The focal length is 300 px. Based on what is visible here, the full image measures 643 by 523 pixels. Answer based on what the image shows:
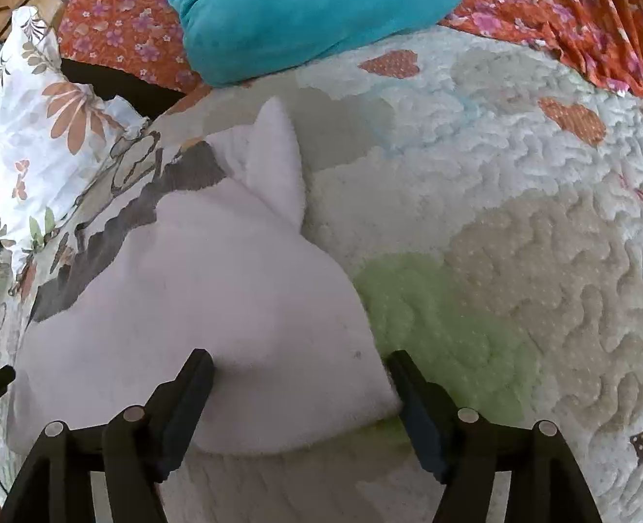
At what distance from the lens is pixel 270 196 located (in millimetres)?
173

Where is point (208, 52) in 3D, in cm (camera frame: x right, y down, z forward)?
(-11.8, -23.0, 25.0)

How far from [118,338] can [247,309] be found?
10.4 cm

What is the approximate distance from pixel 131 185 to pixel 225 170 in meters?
0.156

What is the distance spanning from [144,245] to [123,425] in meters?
0.160

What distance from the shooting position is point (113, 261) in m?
0.200

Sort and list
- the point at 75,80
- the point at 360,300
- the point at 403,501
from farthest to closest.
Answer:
the point at 75,80, the point at 360,300, the point at 403,501

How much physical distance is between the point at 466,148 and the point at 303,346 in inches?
5.88

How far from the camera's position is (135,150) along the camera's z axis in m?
0.344

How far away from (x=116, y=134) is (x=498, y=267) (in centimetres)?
52.0

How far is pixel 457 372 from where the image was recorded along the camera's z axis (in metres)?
0.105

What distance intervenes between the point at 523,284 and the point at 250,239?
0.134 meters

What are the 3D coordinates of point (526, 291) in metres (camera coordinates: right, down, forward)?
(0.091, 0.012, 0.109)

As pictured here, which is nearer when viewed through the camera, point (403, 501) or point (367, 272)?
point (403, 501)

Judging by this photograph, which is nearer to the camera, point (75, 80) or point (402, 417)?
point (402, 417)

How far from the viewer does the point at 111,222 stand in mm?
239

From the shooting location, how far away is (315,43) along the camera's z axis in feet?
0.791

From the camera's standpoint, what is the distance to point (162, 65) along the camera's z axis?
371mm

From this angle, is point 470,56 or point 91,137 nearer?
point 470,56

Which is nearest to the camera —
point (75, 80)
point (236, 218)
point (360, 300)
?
point (360, 300)

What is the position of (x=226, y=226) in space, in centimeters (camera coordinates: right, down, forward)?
(-5.2, -2.0, 15.8)

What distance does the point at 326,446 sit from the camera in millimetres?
105

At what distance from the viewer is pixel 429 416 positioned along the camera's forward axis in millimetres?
73
